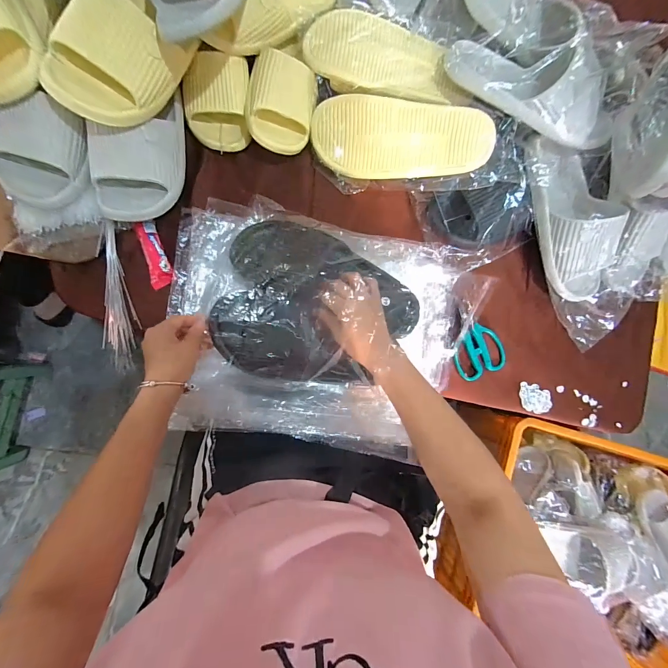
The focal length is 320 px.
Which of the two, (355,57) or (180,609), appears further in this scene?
(355,57)

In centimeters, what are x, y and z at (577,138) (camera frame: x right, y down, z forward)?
(36.2, -28.9, 48.1)

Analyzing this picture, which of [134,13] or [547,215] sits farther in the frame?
[547,215]

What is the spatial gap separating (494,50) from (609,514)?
38.14 inches

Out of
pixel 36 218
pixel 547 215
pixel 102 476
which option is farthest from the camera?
pixel 547 215

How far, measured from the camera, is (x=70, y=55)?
14.19 inches

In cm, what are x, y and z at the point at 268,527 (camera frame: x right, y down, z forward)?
(-6.1, 18.0, 30.2)

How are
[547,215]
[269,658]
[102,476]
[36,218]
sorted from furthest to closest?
1. [547,215]
2. [36,218]
3. [102,476]
4. [269,658]

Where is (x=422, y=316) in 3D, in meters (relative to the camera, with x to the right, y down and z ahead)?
(0.141, -0.028, 0.516)

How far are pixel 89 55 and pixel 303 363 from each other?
41.9 cm

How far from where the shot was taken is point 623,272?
0.534m

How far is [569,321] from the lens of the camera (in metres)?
0.527

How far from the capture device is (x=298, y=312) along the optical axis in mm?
402

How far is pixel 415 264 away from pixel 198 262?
0.328 meters

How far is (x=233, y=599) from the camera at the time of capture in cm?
20.2

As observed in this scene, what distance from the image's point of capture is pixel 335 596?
21.6 centimetres

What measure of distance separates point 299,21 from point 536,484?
984 millimetres

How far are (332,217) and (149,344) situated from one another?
0.335 metres

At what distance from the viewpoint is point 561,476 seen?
722mm

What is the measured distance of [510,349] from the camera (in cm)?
54.0

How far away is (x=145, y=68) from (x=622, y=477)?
1.211 metres

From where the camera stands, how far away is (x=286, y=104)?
18.74 inches

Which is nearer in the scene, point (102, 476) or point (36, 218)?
point (102, 476)
